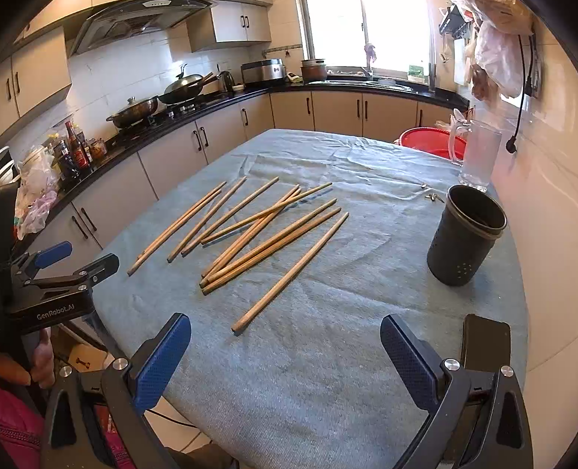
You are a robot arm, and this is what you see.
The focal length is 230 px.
<question>Where along the depth axis is pixel 329,338, counting from the camera?
Options: 0.204 m | 0.400 m | 1.530 m | 0.782 m</question>
<answer>0.204 m</answer>
<question>From this vantage point, how far off is pixel 260,317?
Options: 0.229 m | 2.265 m | 1.055 m | 0.491 m</question>
<answer>0.229 m</answer>
<question>What's the spatial distance between pixel 150,312 and pixel 456,303?
Options: 0.565 m | 0.375 m</question>
<answer>0.375 m</answer>
<question>Is it the case that pixel 150,312 is closer to the camera than pixel 247,190?
Options: No | Yes</question>
<answer>Yes</answer>
<question>Is pixel 456,303 or pixel 144,183 the nearer one?
Options: pixel 456,303 | pixel 144,183</question>
<answer>pixel 456,303</answer>
<question>How far into the scene is pixel 280,342, counting from the camera?
Options: 0.432 m | 0.206 m</question>
<answer>0.206 m</answer>
<question>Estimate the true distance between pixel 144,183 and pixel 329,338.
Options: 0.677 m | 0.416 m | 1.101 m | 1.790 m</question>
<answer>1.101 m</answer>
